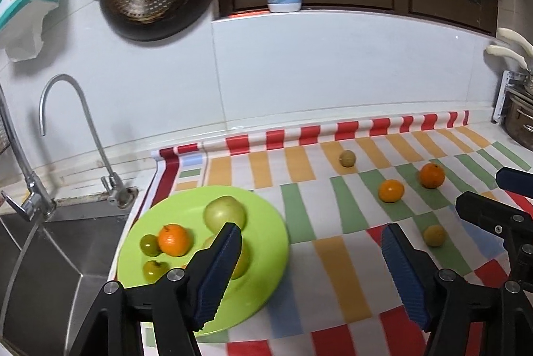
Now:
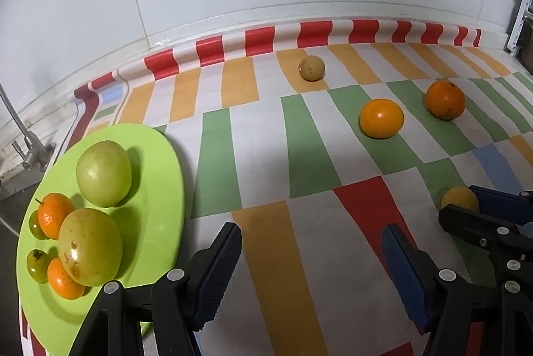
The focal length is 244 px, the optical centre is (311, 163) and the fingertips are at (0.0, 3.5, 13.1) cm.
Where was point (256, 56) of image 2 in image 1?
[306, 146]
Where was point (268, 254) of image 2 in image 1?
[334, 261]
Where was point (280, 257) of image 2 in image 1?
[340, 262]
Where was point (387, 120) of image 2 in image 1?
[394, 192]
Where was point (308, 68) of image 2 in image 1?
[346, 160]
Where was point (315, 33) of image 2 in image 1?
[347, 130]
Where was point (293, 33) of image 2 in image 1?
[332, 130]
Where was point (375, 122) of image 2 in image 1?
[387, 193]
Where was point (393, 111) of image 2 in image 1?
[397, 187]
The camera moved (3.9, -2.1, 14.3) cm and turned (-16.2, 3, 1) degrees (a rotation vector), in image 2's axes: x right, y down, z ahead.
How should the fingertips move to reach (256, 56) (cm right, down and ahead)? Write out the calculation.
Same point in image 1: (306, 146)
Lens distortion: too large to triangulate
Estimated depth ≈ 29.6 cm
Right of the camera ≈ -7.3 cm
Down from the camera ≈ -14.2 cm
Offset = (right, down, depth) − fingertips = (-7.3, -14.2, 29.6) − (0.0, 3.5, 13.1) = (-7.3, -17.7, 16.5) cm
Would the fingertips close on that exact spot? no
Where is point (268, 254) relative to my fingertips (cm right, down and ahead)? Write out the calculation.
Same point in image 1: (334, 261)
Lens distortion: small
Corrected for the turn = (334, 261) rotated by (16.2, -3, -1) degrees = (321, 187)
Shift in y = 187 − 254 = -67 px
Pixels from centre = 187 − 163 = 24 px
Depth = (focal length × move down − pixels from centre × move ahead) ÷ shift = (244 × (-2.1) − 24 × 14.3) ÷ (-67) = (-512.4 − 343.2) ÷ (-67) = -855.6 ÷ (-67) = 12.8 cm
Right of the camera ≈ -2.4 cm
Down from the camera ≈ 5.0 cm
Offset = (right, down, depth) − fingertips = (-2.4, 5.0, 12.8) − (0.0, 3.5, 13.1) = (-2.4, 1.5, -0.3) cm
Would the fingertips close on that exact spot? maybe
